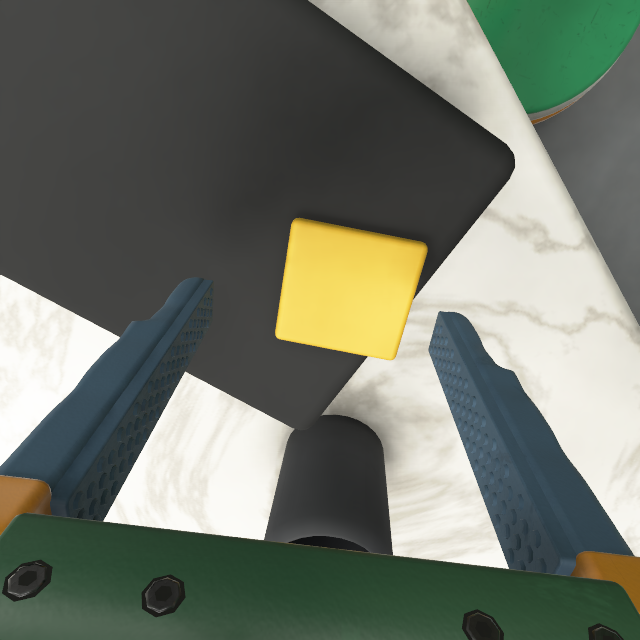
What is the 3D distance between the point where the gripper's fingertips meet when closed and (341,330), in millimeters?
48

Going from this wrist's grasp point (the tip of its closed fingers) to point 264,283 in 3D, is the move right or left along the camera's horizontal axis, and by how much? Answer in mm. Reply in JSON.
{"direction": "left", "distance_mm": 28}

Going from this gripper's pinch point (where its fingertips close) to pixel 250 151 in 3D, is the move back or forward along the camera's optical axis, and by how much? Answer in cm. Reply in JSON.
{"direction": "forward", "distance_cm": 2.1}

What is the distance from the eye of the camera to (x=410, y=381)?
0.353 meters

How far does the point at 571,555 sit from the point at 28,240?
9.44 inches

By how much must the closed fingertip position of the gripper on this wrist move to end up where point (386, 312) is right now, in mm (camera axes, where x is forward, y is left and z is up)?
(41, -29, 2)

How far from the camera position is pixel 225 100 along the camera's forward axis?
182 mm

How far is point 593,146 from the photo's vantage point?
1005 mm

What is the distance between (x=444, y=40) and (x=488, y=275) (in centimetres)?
14.4

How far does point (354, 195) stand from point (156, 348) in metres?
0.113

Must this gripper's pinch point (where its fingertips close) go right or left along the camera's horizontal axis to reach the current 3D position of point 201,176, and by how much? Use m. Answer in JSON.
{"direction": "left", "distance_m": 0.052}

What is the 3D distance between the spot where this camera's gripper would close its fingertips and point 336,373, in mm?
74

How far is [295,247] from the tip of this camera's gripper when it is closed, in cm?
4.4

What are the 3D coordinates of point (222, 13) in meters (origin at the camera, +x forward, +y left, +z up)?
(0.168, 0.036, 0.113)

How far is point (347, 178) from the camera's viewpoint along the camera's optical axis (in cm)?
19.1

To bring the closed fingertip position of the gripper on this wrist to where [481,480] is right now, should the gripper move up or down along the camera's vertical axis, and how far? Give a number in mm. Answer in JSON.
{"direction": "down", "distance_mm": 40}

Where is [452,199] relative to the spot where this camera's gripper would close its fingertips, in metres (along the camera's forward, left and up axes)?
(0.024, -0.054, 0.049)

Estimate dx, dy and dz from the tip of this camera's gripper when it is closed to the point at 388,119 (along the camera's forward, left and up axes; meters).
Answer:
(0.012, -0.025, 0.077)

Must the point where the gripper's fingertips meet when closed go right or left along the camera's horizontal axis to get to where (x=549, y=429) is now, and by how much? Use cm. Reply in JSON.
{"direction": "right", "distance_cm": 5.3}

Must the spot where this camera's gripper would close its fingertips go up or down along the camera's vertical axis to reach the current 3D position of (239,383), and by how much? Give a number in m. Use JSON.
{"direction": "down", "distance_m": 0.035}
